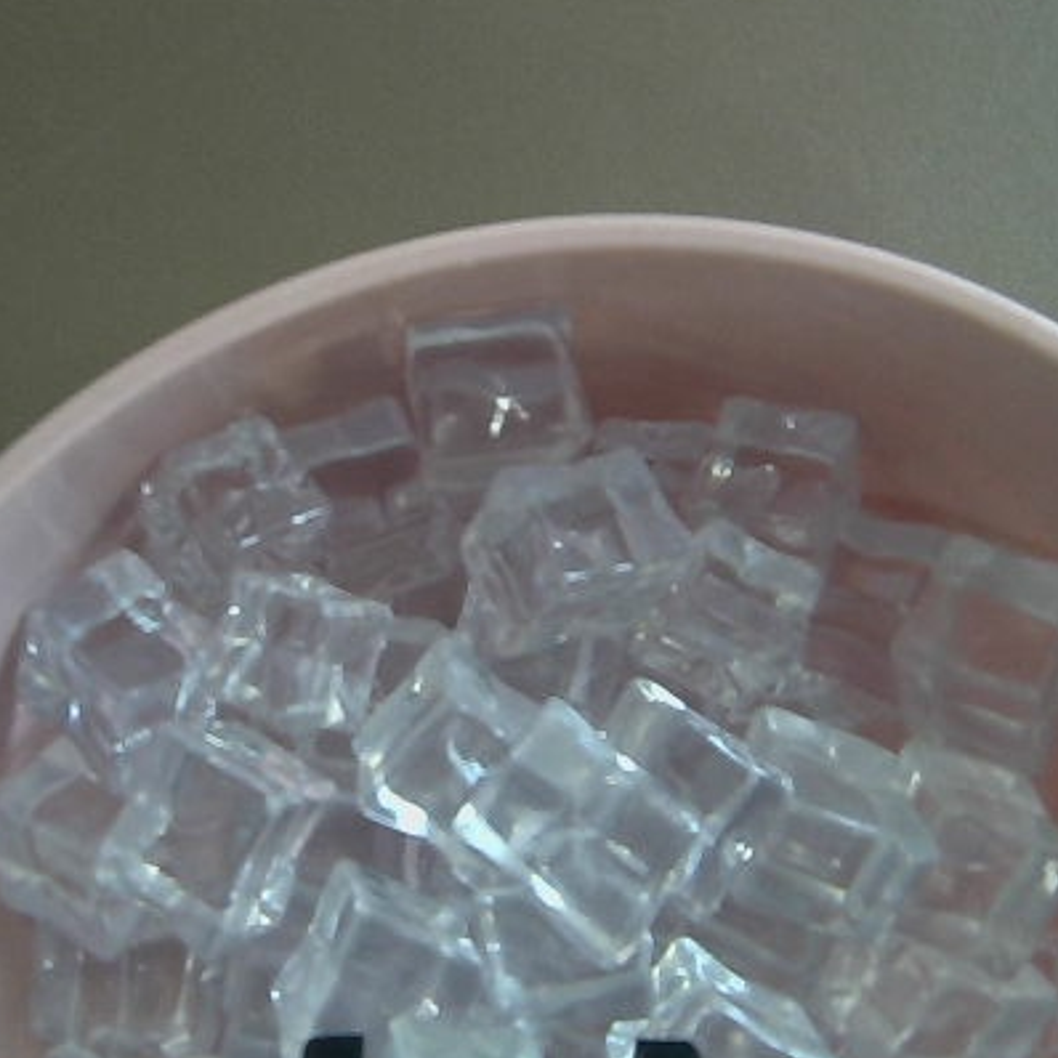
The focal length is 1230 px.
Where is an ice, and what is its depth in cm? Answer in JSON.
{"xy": [992, 647], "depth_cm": 17.6}
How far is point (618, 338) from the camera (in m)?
0.168
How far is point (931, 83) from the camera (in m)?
0.227
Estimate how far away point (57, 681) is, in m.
0.176
